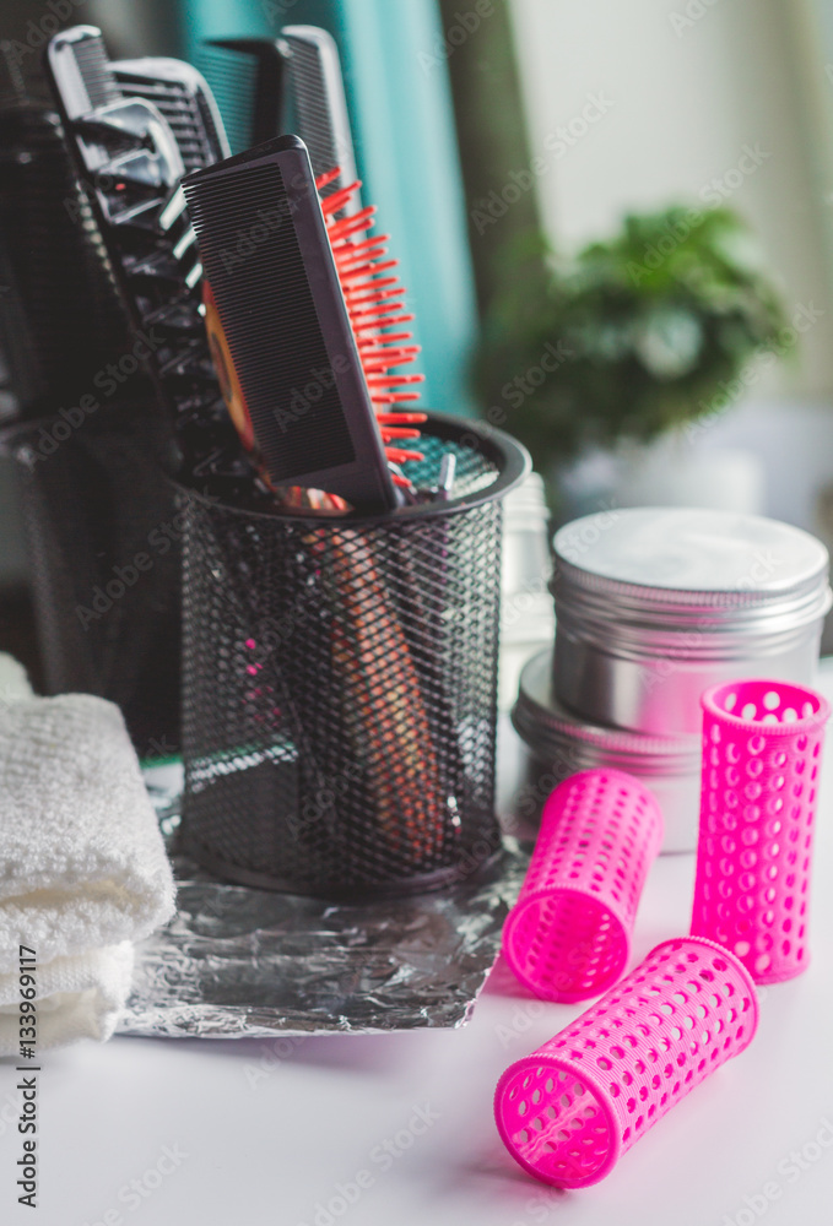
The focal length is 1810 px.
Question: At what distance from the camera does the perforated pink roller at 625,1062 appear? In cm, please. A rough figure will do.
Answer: around 36 centimeters

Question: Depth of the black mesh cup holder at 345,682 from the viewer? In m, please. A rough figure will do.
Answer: around 0.44 meters

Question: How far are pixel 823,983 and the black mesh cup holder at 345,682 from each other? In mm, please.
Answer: around 132 millimeters

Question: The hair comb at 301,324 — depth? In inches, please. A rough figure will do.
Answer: around 16 inches

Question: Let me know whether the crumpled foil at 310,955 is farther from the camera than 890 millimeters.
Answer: no

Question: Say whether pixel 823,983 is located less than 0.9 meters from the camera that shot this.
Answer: yes

